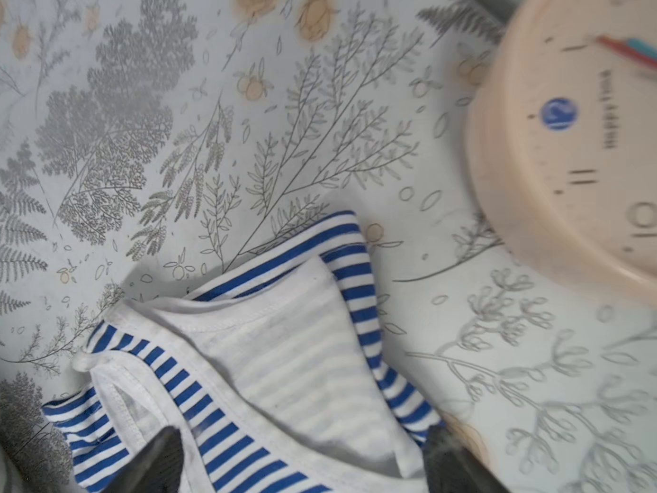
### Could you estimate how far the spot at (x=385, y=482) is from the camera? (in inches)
5.6 inches

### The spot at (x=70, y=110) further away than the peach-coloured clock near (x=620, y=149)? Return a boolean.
true

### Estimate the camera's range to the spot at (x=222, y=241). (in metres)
0.178 metres

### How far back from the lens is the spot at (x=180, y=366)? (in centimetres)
16.5 centimetres

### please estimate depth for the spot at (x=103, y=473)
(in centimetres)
17.7 centimetres

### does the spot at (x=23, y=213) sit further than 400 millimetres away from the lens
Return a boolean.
false

